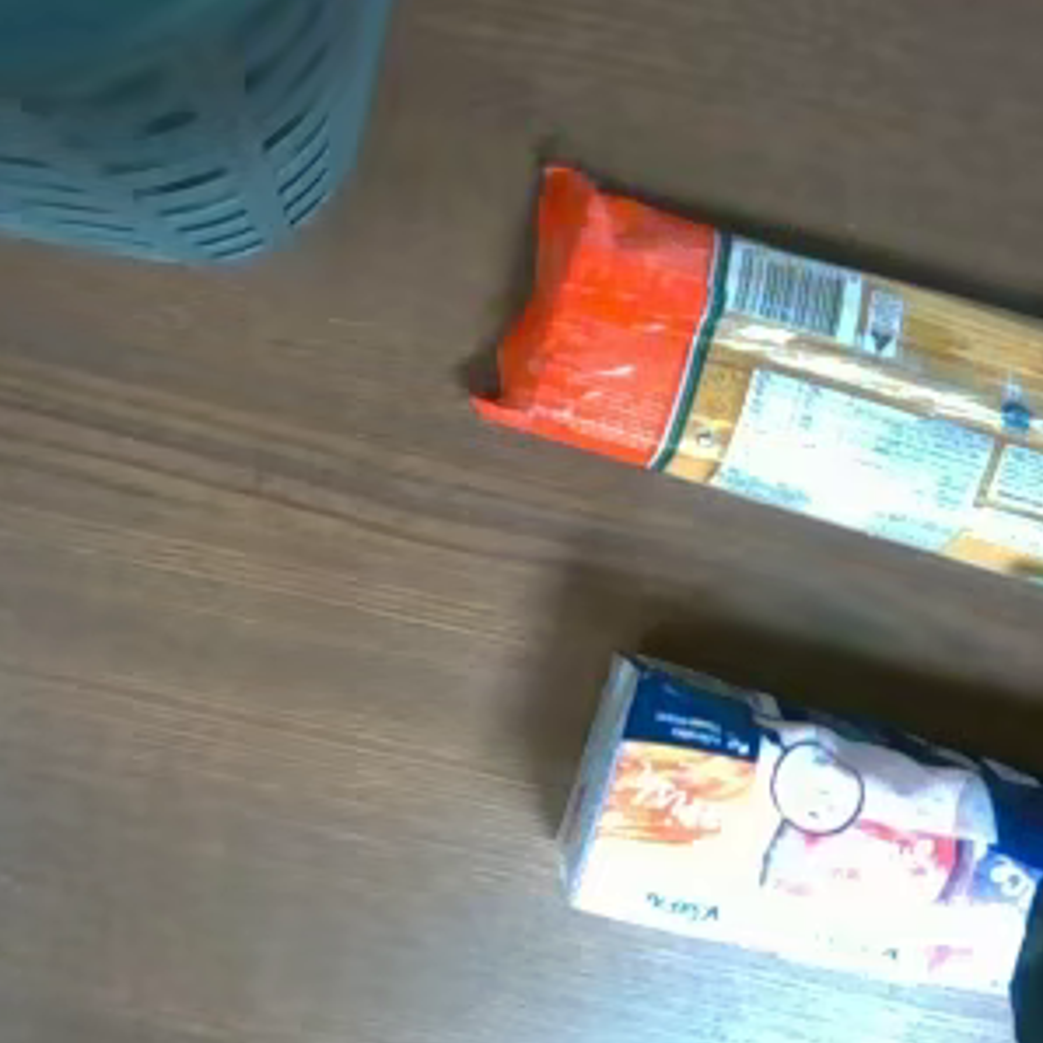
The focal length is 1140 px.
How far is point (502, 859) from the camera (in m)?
0.389
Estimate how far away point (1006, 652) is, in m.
0.394
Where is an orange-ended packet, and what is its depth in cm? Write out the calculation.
Location: (883, 407)
Edges: (910, 544), (979, 305)
Span in pixels = √((979 − 910)² + (544 − 305)²) = 249 px
Physical span ≈ 8.1 cm
Distance from the camera = focal length × physical span / span in pixels = 1140 × 8.1 / 249 = 37.1 cm
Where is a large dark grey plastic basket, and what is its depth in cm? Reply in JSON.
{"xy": [61, 64], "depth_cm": 11.4}
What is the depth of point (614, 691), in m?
0.360
